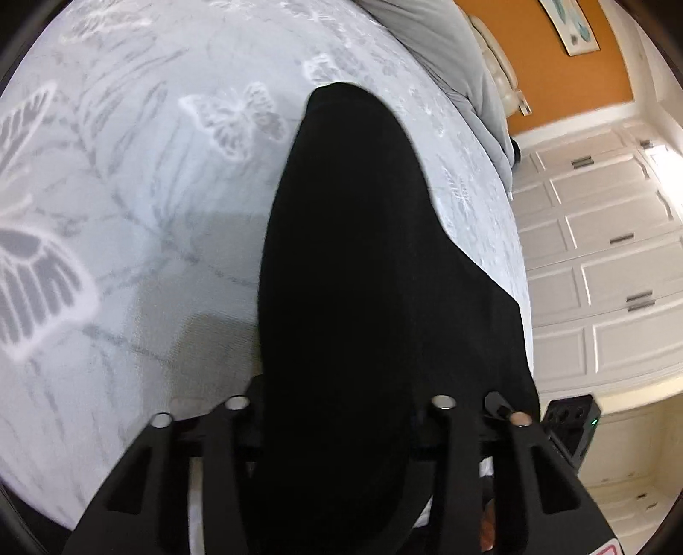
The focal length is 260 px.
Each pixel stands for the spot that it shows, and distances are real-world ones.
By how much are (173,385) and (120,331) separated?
3.0 cm

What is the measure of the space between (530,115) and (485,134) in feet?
4.403

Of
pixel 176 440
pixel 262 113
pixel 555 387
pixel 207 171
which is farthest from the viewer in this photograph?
pixel 555 387

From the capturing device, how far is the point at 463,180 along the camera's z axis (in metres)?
0.445

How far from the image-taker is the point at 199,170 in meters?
0.108

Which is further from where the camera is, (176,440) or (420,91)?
(420,91)

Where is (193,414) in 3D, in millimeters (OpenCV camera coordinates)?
(-61, 52, 86)

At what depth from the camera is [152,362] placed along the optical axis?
0.260 feet

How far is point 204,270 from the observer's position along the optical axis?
10.4 centimetres

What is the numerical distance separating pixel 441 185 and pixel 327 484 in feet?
1.191

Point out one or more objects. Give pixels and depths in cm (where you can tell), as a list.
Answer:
- folded black pants (363,256)
- grey duvet (448,50)
- butterfly-print bedspread (129,213): 8.1 cm

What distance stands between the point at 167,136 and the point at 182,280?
0.249 ft

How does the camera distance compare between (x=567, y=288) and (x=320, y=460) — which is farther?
(x=567, y=288)

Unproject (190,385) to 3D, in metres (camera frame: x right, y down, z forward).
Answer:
(-0.062, 0.040, 0.088)

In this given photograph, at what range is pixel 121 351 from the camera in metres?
0.071

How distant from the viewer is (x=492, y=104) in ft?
2.542

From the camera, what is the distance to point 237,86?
0.423ft

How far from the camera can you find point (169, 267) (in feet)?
0.302
